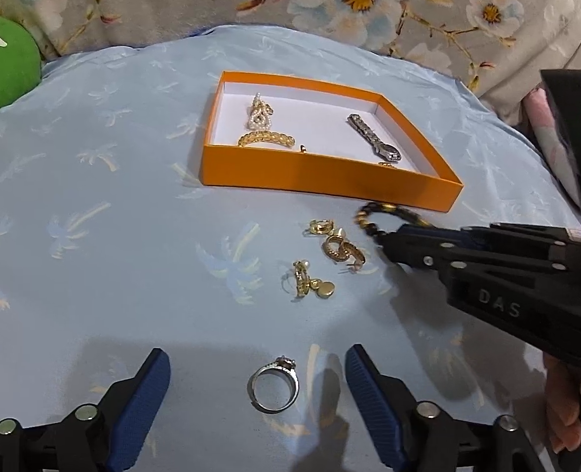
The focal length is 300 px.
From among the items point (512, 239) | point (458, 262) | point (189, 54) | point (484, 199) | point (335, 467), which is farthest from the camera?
point (189, 54)

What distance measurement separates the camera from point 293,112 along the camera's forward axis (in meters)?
0.328

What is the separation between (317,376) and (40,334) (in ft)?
0.440

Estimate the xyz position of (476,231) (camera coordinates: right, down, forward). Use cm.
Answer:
(11.6, -0.6, 16.4)

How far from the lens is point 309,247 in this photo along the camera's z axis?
17.9 centimetres

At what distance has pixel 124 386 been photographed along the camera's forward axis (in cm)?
7.4

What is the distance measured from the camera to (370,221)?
0.687 ft

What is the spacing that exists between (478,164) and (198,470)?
1.405 feet

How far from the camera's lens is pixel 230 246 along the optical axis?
0.167 metres

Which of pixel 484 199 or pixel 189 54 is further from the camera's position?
pixel 189 54

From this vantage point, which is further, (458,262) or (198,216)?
(198,216)

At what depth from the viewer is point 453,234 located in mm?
163

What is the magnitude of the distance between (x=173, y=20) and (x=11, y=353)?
22.70 inches

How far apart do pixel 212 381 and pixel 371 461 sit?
77 millimetres

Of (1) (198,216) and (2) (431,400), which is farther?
(1) (198,216)

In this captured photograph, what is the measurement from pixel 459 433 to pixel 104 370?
0.440 ft

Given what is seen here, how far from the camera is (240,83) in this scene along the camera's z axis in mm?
335

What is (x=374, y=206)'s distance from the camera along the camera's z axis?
0.726ft

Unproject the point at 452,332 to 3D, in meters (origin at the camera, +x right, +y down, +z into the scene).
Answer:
(0.097, 0.053, 0.154)

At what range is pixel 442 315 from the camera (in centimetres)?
16.1

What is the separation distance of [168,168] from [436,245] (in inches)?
7.44

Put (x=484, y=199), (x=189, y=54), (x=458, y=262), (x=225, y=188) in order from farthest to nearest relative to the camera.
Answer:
(x=189, y=54)
(x=484, y=199)
(x=225, y=188)
(x=458, y=262)

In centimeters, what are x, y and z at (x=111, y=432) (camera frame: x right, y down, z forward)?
(-4.5, 5.0, 5.5)
